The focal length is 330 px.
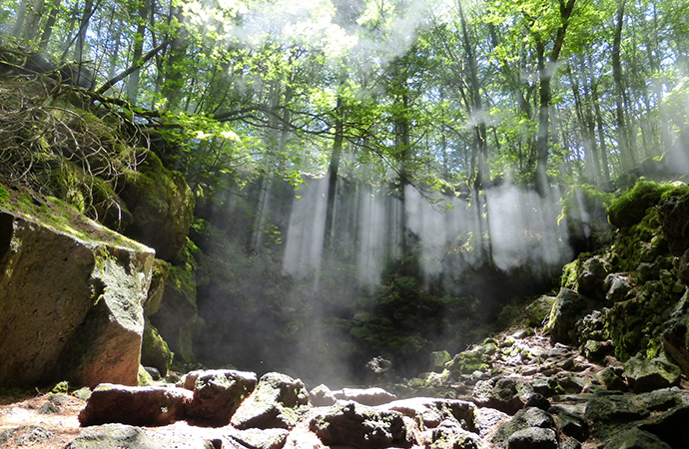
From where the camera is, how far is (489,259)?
1130 centimetres

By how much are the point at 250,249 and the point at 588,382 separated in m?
10.8

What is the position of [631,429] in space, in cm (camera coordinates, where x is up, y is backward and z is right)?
(-148, -239, 207)

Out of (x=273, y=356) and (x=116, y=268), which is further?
(x=273, y=356)

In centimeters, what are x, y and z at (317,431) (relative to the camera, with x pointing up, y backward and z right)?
(-171, -273, -23)

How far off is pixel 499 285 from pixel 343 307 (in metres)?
5.51

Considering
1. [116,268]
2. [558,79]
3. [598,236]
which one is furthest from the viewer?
[558,79]

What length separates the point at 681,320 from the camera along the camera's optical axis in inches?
123

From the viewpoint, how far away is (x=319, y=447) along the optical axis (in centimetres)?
253

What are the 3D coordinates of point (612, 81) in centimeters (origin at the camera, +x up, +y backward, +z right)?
(881, -2036, 1648)

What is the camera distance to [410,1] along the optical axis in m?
14.9

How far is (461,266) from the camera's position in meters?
12.2

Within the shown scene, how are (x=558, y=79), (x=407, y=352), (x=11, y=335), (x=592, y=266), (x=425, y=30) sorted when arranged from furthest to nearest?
(x=558, y=79) → (x=425, y=30) → (x=407, y=352) → (x=592, y=266) → (x=11, y=335)

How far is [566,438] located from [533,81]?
16.0m

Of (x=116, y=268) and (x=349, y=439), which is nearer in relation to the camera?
(x=349, y=439)

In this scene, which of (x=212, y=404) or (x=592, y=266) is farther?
(x=592, y=266)

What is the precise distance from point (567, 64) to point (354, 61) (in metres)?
12.2

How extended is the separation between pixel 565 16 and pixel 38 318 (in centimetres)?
1260

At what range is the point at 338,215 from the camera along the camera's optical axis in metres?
16.5

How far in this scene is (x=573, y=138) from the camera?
2397 cm

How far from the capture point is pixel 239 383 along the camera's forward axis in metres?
2.82

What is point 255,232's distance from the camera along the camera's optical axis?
13.1 metres

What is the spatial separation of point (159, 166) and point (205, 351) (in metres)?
5.54
